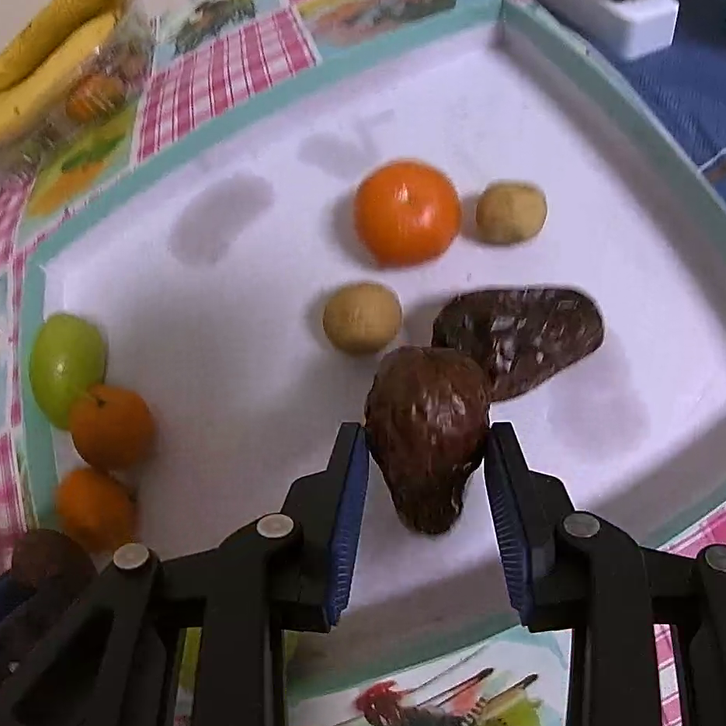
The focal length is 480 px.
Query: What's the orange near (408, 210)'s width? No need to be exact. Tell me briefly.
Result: It's about 4cm across.
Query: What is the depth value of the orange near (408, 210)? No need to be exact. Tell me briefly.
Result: Roughly 16cm from the viewpoint.
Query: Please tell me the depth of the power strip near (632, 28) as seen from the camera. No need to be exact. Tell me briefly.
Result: Close to 20cm.
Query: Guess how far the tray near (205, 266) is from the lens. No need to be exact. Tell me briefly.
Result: About 20cm from the camera.
